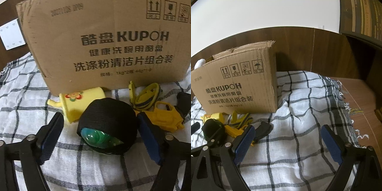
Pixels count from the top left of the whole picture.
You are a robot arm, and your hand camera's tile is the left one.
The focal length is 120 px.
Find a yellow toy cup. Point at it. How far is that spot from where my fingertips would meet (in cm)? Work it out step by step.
Where the fingertips would meet: pixel (99, 113), depth ≈ 13.1 cm
Yellow toy cup: pixel (80, 104), depth ≈ 14.0 cm
Forward = object depth - fingertip depth = 14.0 - 13.1 = 0.9 cm
Right of the fingertips ≈ -2.3 cm
Down from the fingertips ≈ -0.9 cm
Straight-line distance = √(forward² + right² + down²) = √(0.9² + (-2.3)² + (-0.9)²) = 2.6 cm
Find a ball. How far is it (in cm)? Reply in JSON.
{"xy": [98, 138], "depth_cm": 9.3}
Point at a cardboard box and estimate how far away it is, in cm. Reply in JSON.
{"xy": [110, 32], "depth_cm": 11.9}
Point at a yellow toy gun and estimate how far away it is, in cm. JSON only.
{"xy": [165, 116], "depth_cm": 13.3}
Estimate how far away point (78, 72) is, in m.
0.155
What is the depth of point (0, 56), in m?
0.321
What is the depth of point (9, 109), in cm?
17.1
